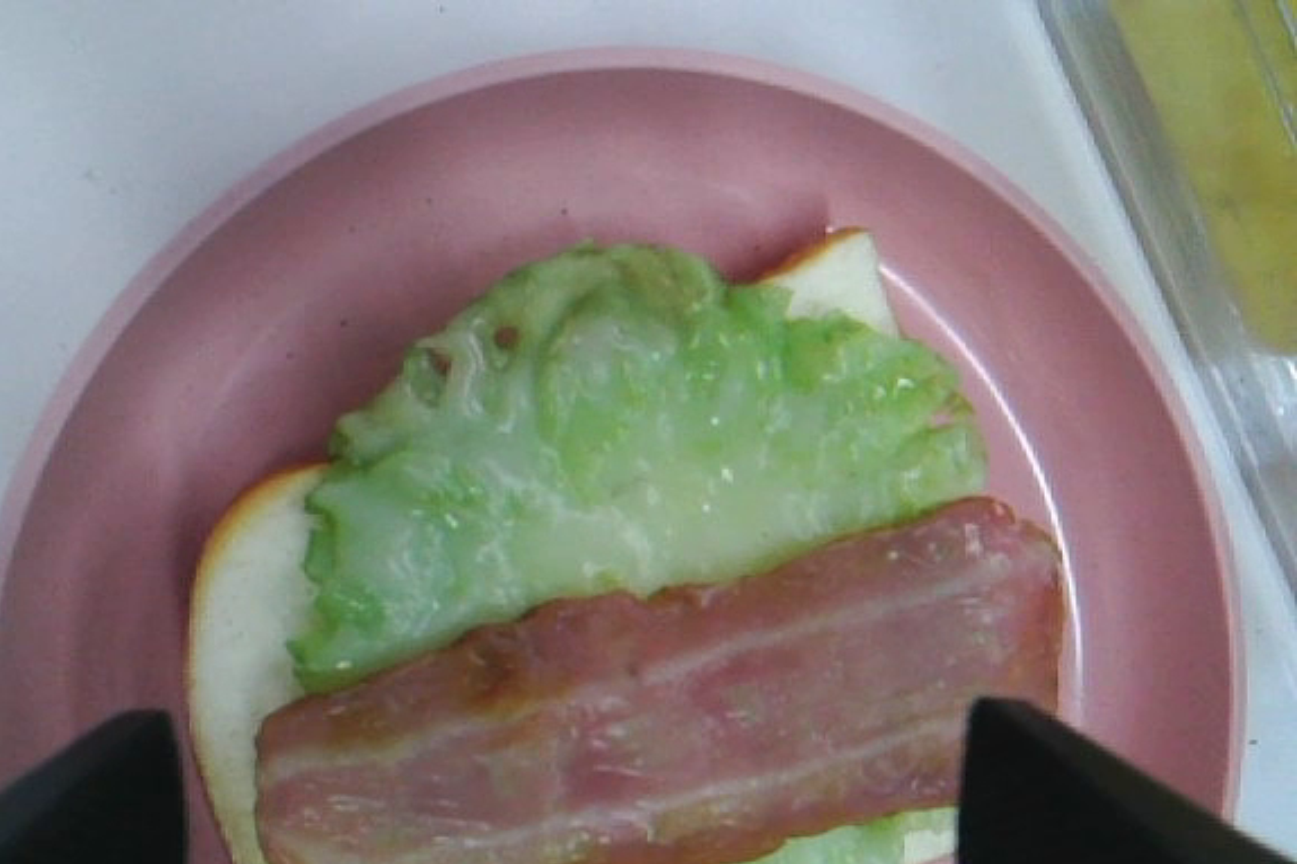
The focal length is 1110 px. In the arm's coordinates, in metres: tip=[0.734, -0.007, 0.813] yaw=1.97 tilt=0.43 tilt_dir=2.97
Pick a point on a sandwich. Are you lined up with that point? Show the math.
Sandwich: at (587, 675)
Where the gripper would land: (490, 702)
Offset right in the picture ≈ 0.016 m
Offset up in the picture ≈ 0.003 m
Picture right, in the arm's axes = (cos(yaw), sin(yaw)) = (cos(1.97), sin(1.97)) = (-0.389, 0.921)
Picture up, in the arm's axes = (-sin(yaw), cos(yaw)) = (-0.921, -0.389)
Move = offset right · picture right + offset up · picture up = 0.016 · (-0.389, 0.921) + 0.003 · (-0.921, -0.389) = (-0.009, 0.014) m
Goal = tip + move = (0.734, -0.007) + (-0.009, 0.014) = (0.725, 0.007) m
Length of the move = √((-0.009)² + 0.014²) = 0.017 m
Lined up (within 0.02 m)? 0.017 < 0.02, so yes
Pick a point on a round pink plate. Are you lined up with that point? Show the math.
Round pink plate: at (283, 305)
Where the gripper would land: (490, 702)
Offset right in the picture ≈ -0.030 m
Offset up in the picture ≈ 0.060 m
Picture right, in the arm's axes = (cos(yaw), sin(yaw)) = (cos(1.97), sin(1.97)) = (-0.389, 0.921)
Picture up, in the arm's axes = (-sin(yaw), cos(yaw)) = (-0.921, -0.389)
Move = offset right · picture right + offset up · picture up = -0.030 · (-0.389, 0.921) + 0.060 · (-0.921, -0.389) = (-0.044, -0.051) m
Goal = tip + move = (0.734, -0.007) + (-0.044, -0.051) = (0.690, -0.058) m
Length of the move = √((-0.044)² + (-0.051)²) = 0.067 m
Lined up (within 0.02 m)? 0.067 ≥ 0.02, so no
